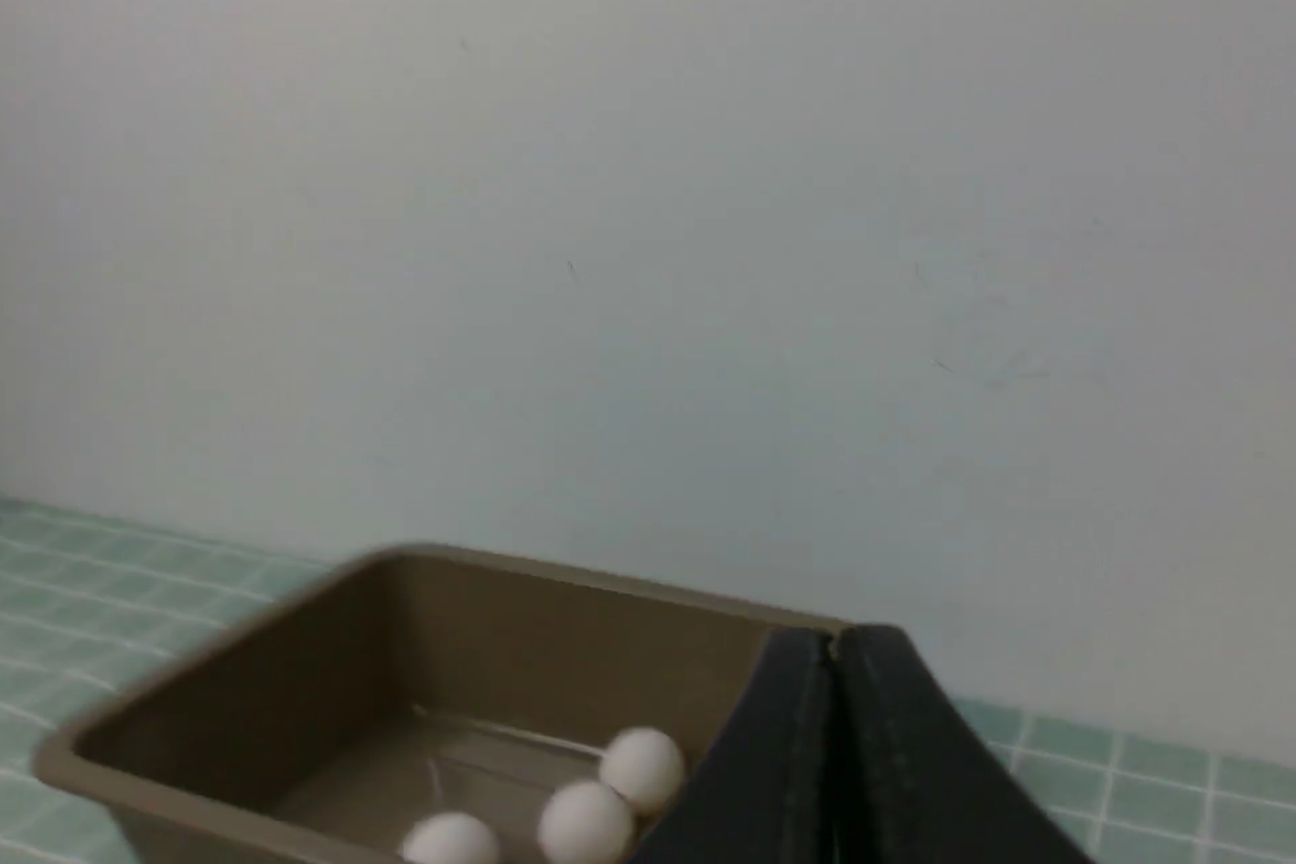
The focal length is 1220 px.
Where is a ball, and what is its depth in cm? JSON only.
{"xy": [587, 814], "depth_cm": 53.7}
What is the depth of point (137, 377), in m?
0.866
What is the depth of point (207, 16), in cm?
73.2
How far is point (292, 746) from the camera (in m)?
0.599
